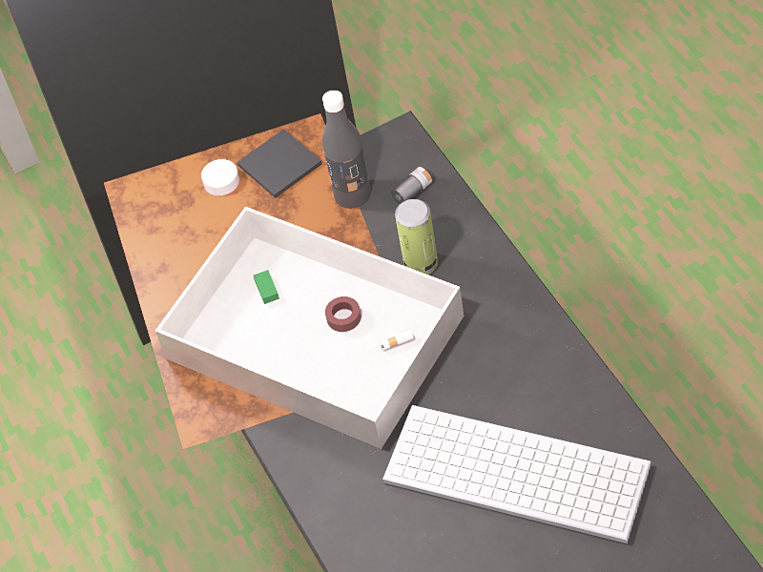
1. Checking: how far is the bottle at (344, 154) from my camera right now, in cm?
280 centimeters
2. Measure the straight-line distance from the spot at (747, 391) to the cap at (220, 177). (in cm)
111 centimeters
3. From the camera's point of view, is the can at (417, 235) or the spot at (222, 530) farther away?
the spot at (222, 530)
